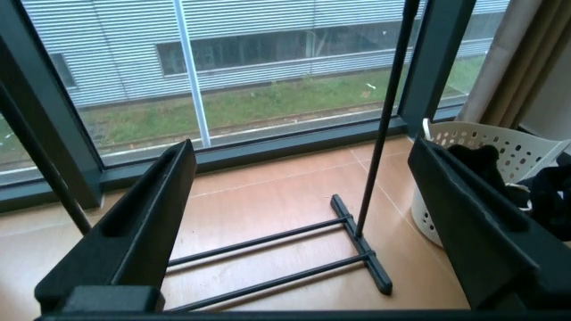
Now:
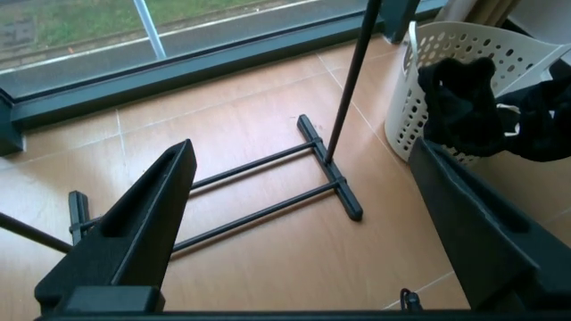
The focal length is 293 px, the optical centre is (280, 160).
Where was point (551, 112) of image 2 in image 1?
[560, 193]
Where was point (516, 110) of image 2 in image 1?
[525, 188]
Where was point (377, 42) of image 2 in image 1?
[402, 141]
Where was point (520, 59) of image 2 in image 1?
[529, 153]
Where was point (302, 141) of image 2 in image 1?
[334, 217]
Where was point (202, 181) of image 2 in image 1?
[241, 243]
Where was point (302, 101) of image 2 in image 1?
[335, 184]
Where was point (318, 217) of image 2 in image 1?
[349, 286]
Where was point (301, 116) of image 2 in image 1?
[333, 195]
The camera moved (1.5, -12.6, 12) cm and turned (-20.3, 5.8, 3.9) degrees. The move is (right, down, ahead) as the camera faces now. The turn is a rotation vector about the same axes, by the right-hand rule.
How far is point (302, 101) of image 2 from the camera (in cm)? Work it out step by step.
Match in image 1: (335, 184)
Lens distortion: small
With the camera's turn undone = (335, 184) rotated by (20.3, -5.8, -3.9) degrees = (304, 76)
Shift in y = 76 - 101 = -25 px
Pixels from centre = 76 - 160 = -84 px
Depth = (focal length · move down - pixels from centre · move ahead) / shift = (293 · (-12.6) - (-84) · 12) / (-25) = (-3691.8 - (-1008)) / (-25) = -2683.8 / (-25) = 107.4 cm
